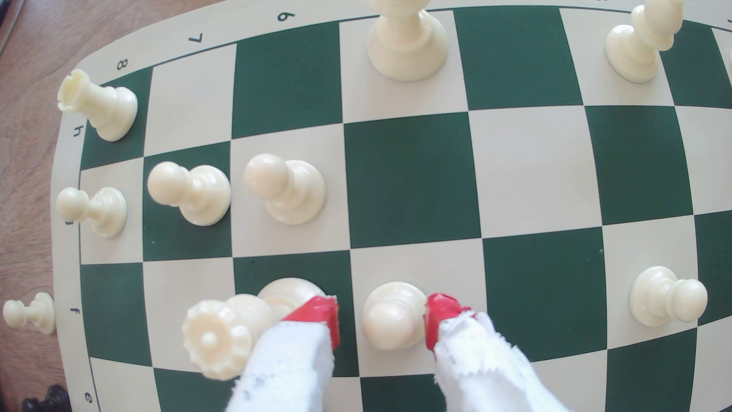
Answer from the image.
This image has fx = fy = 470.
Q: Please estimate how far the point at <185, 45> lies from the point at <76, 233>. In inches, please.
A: approx. 3.4 in
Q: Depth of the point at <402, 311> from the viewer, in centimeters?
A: approx. 10.5 cm
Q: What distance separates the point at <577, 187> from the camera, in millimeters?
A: approx. 129 mm
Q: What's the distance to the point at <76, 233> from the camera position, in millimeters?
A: approx. 150 mm
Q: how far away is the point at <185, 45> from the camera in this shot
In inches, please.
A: approx. 6.0 in
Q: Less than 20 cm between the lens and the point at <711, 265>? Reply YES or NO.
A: YES
